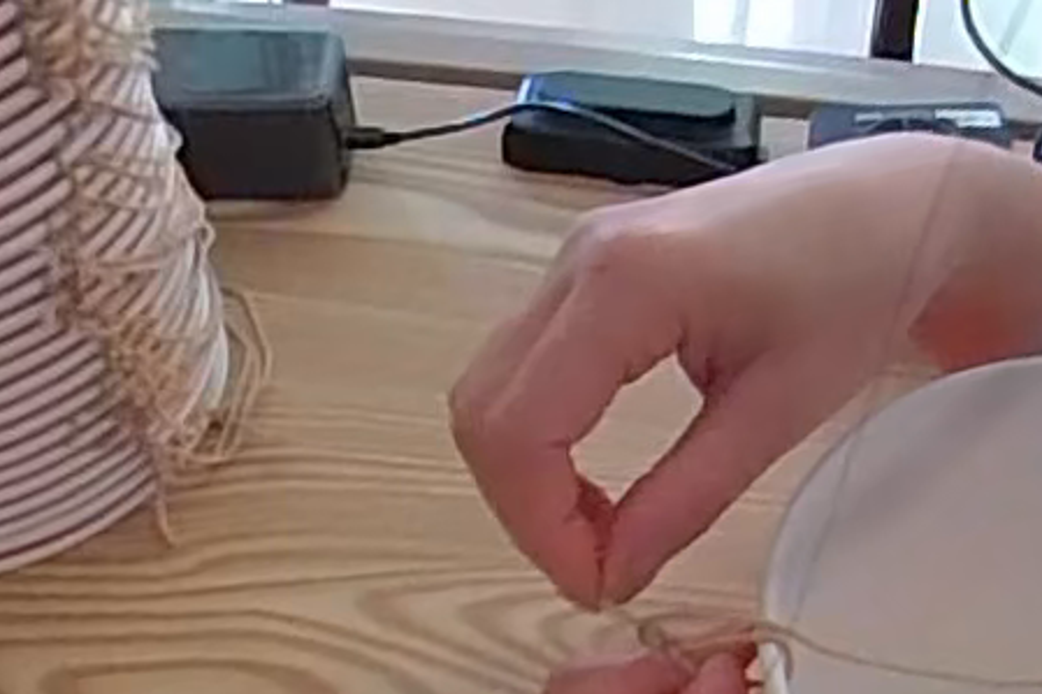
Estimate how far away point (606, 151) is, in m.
0.599
